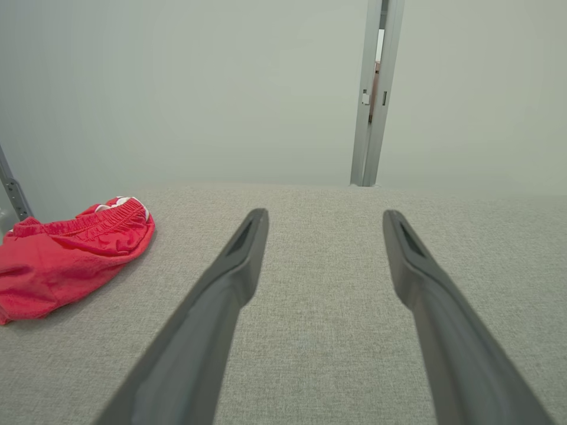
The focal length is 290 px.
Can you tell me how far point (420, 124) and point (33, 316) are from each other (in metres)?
0.821

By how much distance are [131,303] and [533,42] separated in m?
0.965

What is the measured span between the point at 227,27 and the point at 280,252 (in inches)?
23.40

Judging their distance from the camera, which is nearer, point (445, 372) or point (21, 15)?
point (445, 372)

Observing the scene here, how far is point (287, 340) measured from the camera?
0.245 metres

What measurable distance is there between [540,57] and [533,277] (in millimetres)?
685

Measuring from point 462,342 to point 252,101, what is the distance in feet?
2.518

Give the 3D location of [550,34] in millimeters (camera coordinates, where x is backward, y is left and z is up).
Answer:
(-599, -651, 438)

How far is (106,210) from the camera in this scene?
368 millimetres

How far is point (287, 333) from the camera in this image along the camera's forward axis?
249mm

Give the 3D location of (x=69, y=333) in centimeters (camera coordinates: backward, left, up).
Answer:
(-26.3, 18.3, -10.3)

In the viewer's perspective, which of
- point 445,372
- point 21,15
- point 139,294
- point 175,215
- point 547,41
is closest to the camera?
point 445,372

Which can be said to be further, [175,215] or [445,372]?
[175,215]

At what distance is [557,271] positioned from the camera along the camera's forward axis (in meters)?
0.290

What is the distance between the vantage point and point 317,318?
0.260 meters

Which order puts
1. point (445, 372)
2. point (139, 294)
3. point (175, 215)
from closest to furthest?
point (445, 372) → point (139, 294) → point (175, 215)

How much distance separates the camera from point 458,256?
318 millimetres

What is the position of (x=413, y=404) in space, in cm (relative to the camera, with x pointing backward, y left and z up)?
(-19.8, -9.3, -13.8)

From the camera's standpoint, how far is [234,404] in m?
0.208

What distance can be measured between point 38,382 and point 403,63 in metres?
0.821

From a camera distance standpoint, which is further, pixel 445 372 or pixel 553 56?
pixel 553 56

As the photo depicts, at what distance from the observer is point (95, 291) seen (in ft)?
0.993

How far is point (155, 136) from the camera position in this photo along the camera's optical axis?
32.01 inches
